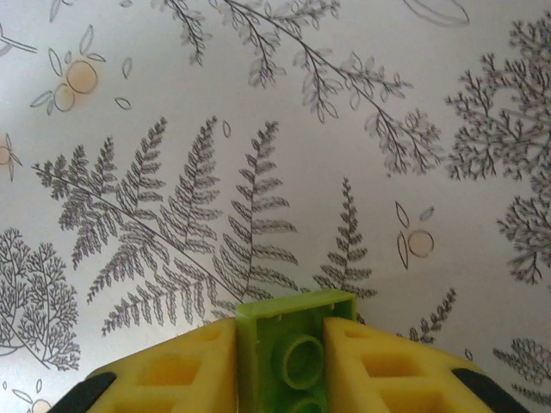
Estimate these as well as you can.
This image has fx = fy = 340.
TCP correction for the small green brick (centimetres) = 0.1 left and 0.5 up
